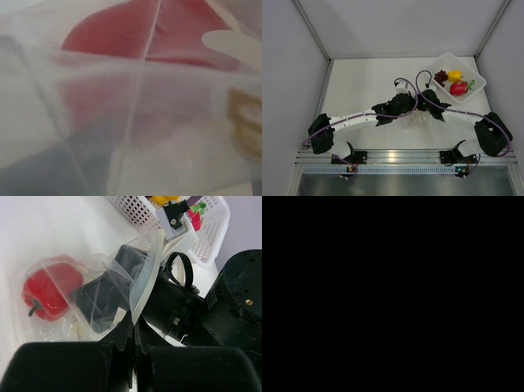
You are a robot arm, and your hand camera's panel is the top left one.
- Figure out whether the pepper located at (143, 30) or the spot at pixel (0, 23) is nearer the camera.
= pepper located at (143, 30)
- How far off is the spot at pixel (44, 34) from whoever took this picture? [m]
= 0.282
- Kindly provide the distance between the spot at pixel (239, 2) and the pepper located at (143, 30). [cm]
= 6.2
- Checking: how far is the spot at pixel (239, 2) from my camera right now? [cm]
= 18.6
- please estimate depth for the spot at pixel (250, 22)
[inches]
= 7.2
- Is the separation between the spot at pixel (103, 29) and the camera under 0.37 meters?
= Yes.
